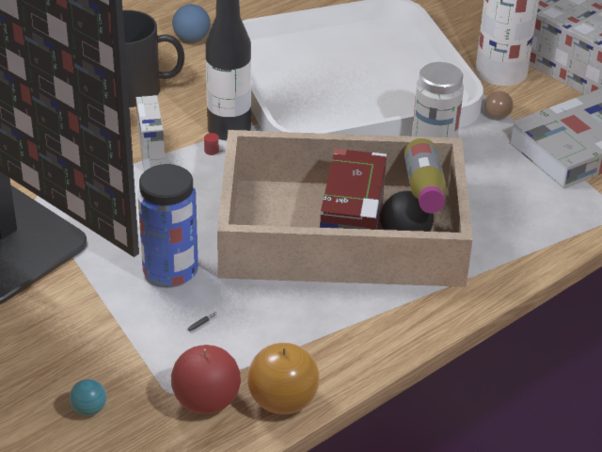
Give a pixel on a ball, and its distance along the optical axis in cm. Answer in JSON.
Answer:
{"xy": [499, 104], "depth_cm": 191.2}

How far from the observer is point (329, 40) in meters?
2.08

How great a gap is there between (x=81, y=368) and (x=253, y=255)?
0.808 feet

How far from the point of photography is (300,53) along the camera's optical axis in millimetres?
2051

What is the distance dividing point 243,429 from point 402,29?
0.83 metres

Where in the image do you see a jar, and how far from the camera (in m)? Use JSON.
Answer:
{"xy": [167, 224], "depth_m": 1.592}

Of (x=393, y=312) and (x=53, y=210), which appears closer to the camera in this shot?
(x=393, y=312)

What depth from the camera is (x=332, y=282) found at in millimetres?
1674

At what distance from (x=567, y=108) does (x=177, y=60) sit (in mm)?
569

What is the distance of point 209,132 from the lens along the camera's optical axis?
1897mm

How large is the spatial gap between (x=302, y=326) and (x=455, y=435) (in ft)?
3.89

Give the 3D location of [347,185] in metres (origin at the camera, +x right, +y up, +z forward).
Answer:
(0.057, 0.050, 1.685)

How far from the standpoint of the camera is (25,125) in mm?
1509

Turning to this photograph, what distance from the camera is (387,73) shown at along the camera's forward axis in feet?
6.61

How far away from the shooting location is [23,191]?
1.79 m

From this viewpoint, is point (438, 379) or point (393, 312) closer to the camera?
point (393, 312)

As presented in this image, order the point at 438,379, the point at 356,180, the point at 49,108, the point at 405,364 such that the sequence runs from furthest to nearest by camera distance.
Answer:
the point at 438,379 > the point at 356,180 > the point at 405,364 > the point at 49,108

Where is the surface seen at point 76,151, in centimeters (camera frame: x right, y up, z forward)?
(-23.7, 7.9, 146.4)

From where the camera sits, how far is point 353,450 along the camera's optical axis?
2686mm
